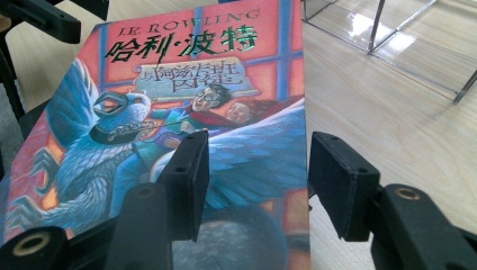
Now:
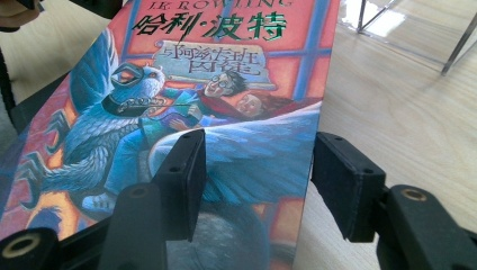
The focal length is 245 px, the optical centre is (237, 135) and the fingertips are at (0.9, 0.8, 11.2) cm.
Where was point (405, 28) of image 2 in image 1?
[416, 52]
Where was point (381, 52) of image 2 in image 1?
[392, 75]
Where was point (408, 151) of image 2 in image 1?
[417, 181]
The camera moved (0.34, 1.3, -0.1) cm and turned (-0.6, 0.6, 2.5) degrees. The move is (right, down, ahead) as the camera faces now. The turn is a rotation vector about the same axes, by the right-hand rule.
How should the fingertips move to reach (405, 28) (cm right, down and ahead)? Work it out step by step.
In image 1: (416, 52)
Lens distortion: small
With the camera's turn undone = (416, 52) rotated by (0.6, -0.6, -2.5) degrees = (409, 42)
Disparity in y = 42 - 28 = 14 px
Pixels from centre = 42 - 135 = -93 px
Depth = (focal length * move down - pixels from centre * move ahead) / disparity = (245 * 1.3 - (-93) * (-0.1)) / 14 = (318.5 - 9.3) / 14 = 309.2 / 14 = 22.1 cm
Right of the camera ≈ 15.3 cm
Down from the camera ≈ -9.8 cm
Offset = (right, down, depth) - fingertips = (15.3, -9.8, 22.1) - (0.9, 0.8, 11.2) = (14.4, -10.6, 10.9) cm
Would closing now pinch that exact spot? no
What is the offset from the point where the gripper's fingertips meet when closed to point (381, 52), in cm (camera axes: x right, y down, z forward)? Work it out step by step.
In image 1: (392, 75)
Lens distortion: small
With the camera's turn undone = (392, 75) rotated by (0.6, -0.6, -2.5) degrees = (386, 66)
Disparity in y = 66 - 52 = 14 px
Pixels from centre = 66 - 135 = -69 px
Depth = (focal length * move down - pixels from centre * move ahead) / disparity = (245 * 1.3 - (-69) * (-0.1)) / 14 = (318.5 - 6.9) / 14 = 311.6 / 14 = 22.3 cm
Right of the camera ≈ 13.3 cm
Down from the camera ≈ -7.6 cm
Offset = (right, down, depth) - fingertips = (13.3, -7.6, 22.3) - (0.9, 0.8, 11.2) = (12.4, -8.4, 11.1) cm
Would closing now pinch that exact spot? no
